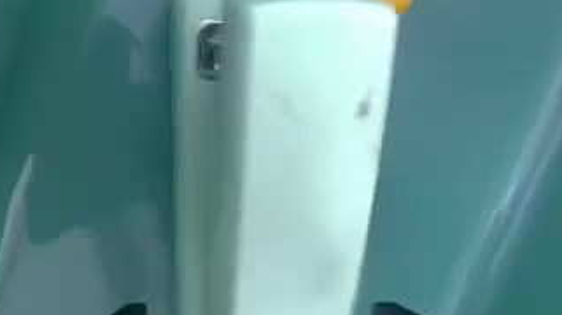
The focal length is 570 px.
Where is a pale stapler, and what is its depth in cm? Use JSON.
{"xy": [279, 217], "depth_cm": 10.2}
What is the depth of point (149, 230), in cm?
15.9
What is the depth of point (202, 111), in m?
0.109
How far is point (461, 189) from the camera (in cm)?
18.2
